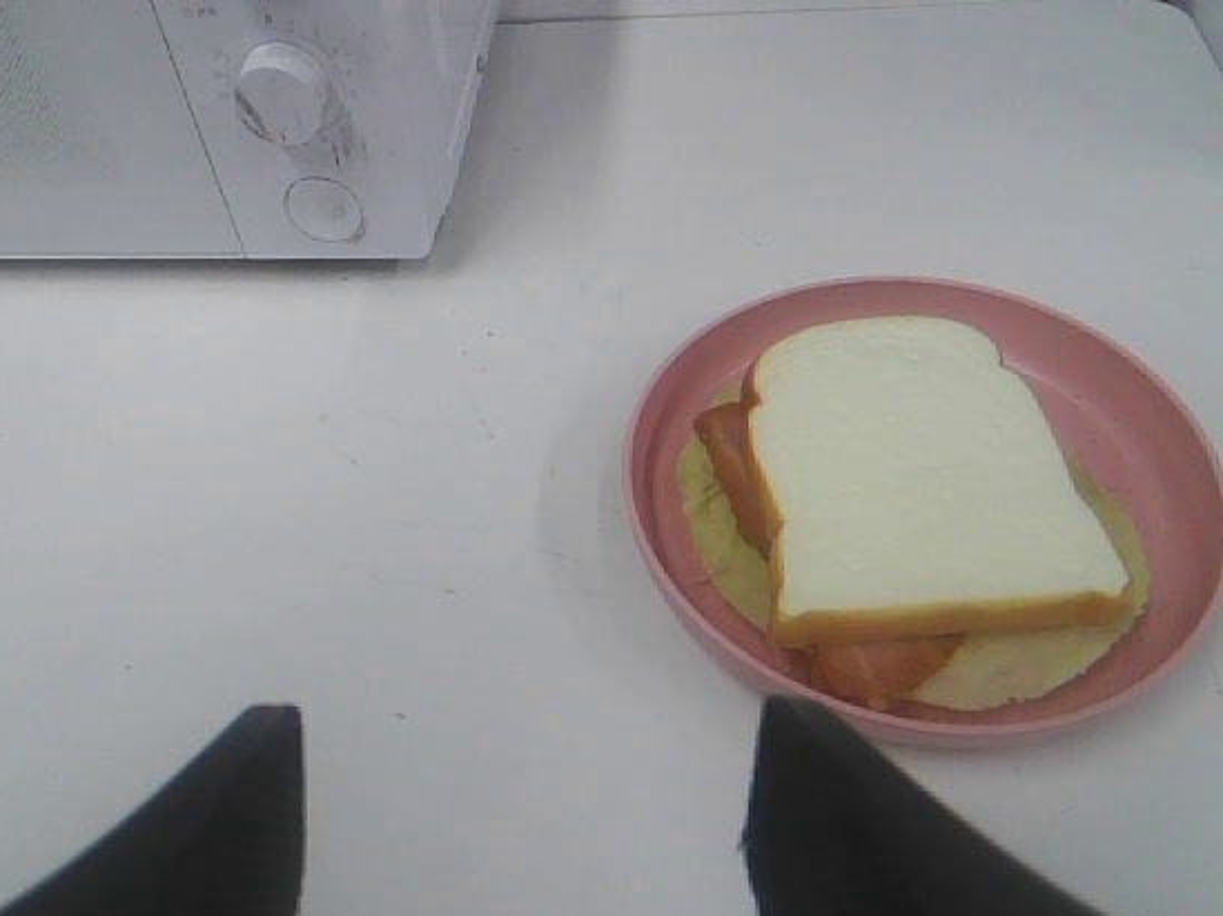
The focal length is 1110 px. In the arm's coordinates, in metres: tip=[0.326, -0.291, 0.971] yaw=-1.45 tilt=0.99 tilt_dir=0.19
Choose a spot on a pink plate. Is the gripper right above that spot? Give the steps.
Pink plate: pixel (671, 480)
Where the gripper would land: below the picture
Gap right in the picture ≈ 0.040 m
Gap up in the picture ≈ 0.208 m
Picture right, in the arm's axes = (cos(yaw), sin(yaw)) = (cos(-1.45), sin(-1.45)) = (0.121, -0.993)
Picture up, in the arm's axes = (-sin(yaw), cos(yaw)) = (0.993, 0.121)
Move = gap right * picture right + gap up * picture up = 0.040 * (0.121, -0.993) + 0.208 * (0.993, 0.121) = (0.211, -0.015) m
Goal = tip + move = (0.326, -0.291) + (0.211, -0.015) = (0.537, -0.306) m
Length of the move = sqrt(0.211^2 + (-0.015)^2) = 0.212 m
Lined up (within 0.02 m)? 0.212 >= 0.02, so no
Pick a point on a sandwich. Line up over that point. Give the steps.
Sandwich: pixel (914, 502)
Where the gripper would land: below the picture
Gap right in the picture ≈ 0.116 m
Gap up in the picture ≈ 0.167 m
Picture right, in the arm's axes = (cos(yaw), sin(yaw)) = (cos(-1.45), sin(-1.45)) = (0.121, -0.993)
Picture up, in the arm's axes = (-sin(yaw), cos(yaw)) = (0.993, 0.121)
Move = gap right * picture right + gap up * picture up = 0.116 * (0.121, -0.993) + 0.167 * (0.993, 0.121) = (0.180, -0.095) m
Goal = tip + move = (0.326, -0.291) + (0.180, -0.095) = (0.506, -0.386) m
Length of the move = sqrt(0.180^2 + (-0.095)^2) = 0.204 m
Lined up before the move (within 0.02 m)? 0.204 >= 0.02, so no
